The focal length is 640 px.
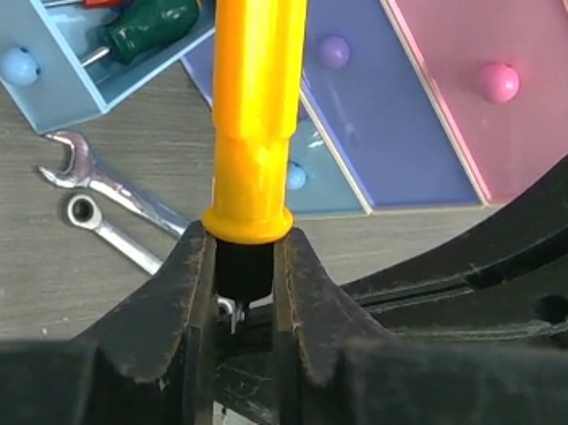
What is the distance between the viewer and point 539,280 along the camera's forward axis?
156 mm

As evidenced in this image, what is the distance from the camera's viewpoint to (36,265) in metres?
0.338

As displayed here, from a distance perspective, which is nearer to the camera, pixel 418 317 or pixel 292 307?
pixel 292 307

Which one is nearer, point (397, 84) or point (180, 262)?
point (180, 262)

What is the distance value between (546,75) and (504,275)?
0.525 feet

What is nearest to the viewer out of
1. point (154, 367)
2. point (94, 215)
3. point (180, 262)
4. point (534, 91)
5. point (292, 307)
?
point (154, 367)

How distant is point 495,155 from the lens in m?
0.334

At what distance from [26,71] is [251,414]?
8.54 inches

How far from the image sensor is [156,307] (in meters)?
0.095

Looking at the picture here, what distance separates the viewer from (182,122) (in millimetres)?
413

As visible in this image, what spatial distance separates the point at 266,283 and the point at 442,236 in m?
0.521

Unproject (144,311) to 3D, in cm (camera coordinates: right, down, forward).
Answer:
(-2.0, 1.4, 9.3)

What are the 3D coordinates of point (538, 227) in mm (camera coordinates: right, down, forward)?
(66, 4, 170)

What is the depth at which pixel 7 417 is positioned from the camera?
3.3 cm

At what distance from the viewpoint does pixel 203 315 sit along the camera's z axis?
0.104 m

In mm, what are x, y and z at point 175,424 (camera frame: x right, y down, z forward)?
(-12, 23, 69)

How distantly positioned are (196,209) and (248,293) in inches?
11.29

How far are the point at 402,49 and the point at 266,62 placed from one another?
21.9cm

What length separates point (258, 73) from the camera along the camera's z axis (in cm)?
11.7

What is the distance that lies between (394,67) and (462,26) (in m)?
0.045

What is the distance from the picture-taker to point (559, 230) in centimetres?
16.6

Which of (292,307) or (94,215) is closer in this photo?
(292,307)

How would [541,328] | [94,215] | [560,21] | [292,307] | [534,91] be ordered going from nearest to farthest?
[292,307] < [541,328] < [560,21] < [534,91] < [94,215]
